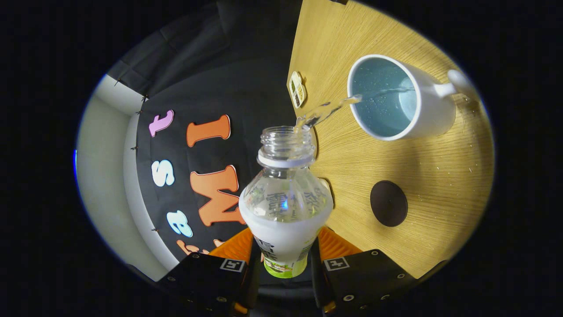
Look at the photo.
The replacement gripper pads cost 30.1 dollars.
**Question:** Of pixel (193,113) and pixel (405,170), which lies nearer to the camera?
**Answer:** Pixel (405,170), by the look of it.

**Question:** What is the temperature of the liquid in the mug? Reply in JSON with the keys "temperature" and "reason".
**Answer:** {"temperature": null, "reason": "The photo can't show how hot or cold the liquid is."}

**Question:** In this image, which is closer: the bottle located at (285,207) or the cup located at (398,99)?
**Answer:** The bottle is in front.

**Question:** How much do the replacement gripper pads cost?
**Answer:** 30.1 dollars

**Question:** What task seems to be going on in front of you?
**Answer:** Pouring liquid between containers

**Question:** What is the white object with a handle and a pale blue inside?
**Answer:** A mug

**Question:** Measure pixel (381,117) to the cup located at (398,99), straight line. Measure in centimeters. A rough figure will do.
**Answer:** That's roughly 5 centimeters.

